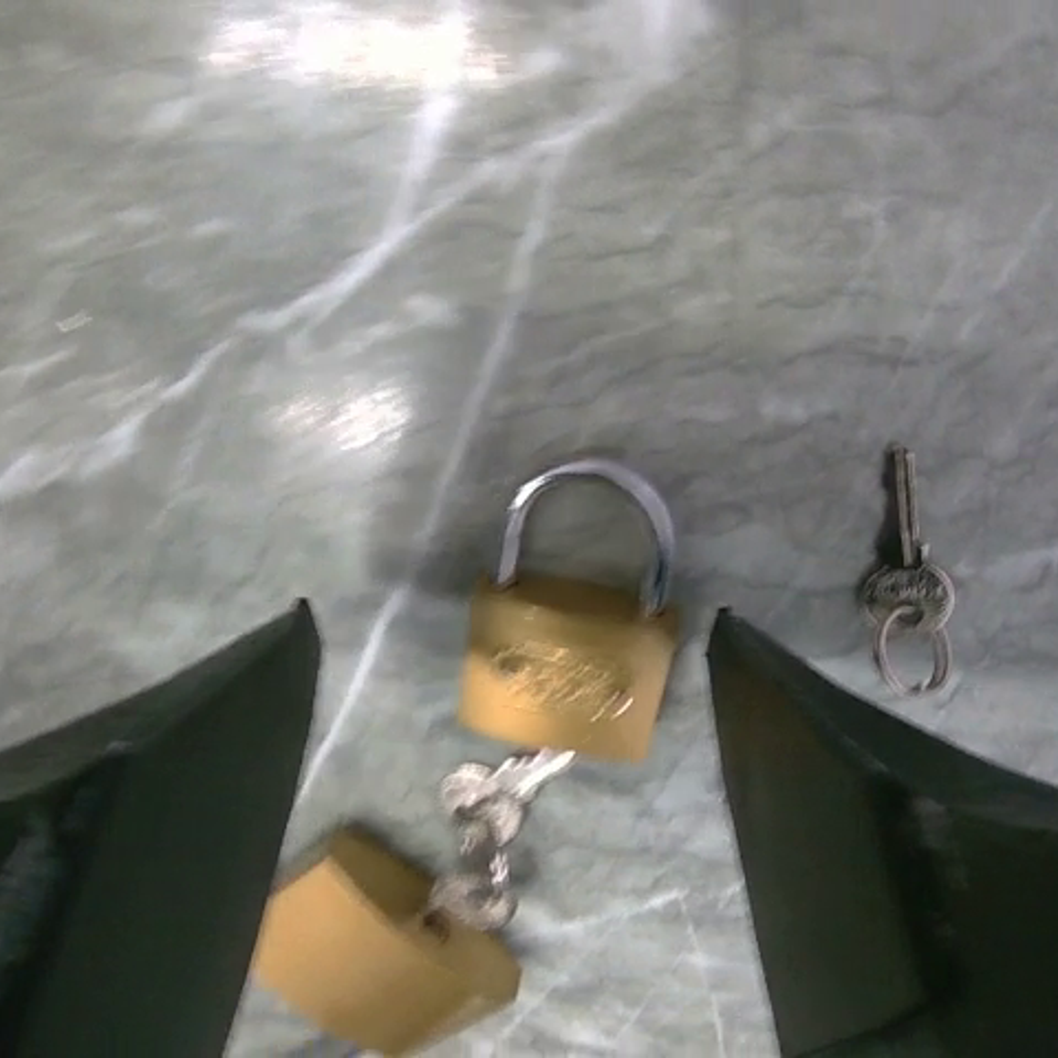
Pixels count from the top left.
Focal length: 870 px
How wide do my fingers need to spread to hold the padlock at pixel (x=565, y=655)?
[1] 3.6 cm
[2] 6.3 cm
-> [1]
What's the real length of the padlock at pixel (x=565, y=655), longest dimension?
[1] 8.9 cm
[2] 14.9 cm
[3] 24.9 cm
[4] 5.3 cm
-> [4]
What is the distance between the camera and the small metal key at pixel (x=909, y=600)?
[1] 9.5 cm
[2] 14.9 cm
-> [2]
